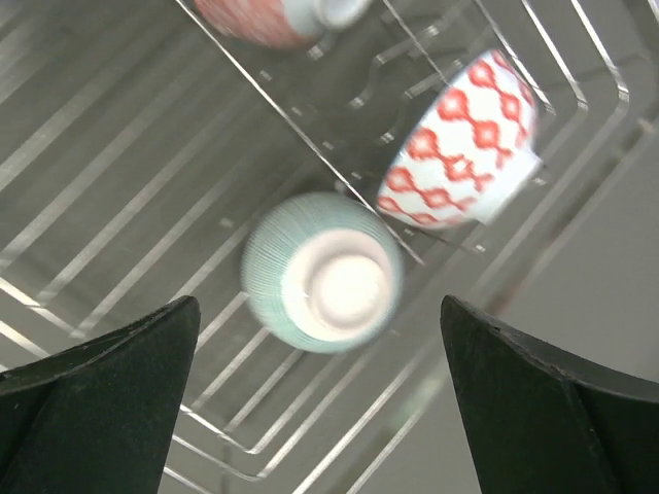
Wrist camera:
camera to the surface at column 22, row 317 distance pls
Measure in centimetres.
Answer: 26.0 centimetres
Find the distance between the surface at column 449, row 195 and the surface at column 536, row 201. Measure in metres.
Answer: 0.202 metres
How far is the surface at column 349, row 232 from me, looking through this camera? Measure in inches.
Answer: 9.6 inches
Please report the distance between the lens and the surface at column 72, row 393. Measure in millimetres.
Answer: 77 millimetres
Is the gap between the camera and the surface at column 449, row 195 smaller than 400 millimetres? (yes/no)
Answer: Yes
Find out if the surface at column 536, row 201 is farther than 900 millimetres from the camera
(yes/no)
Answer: No
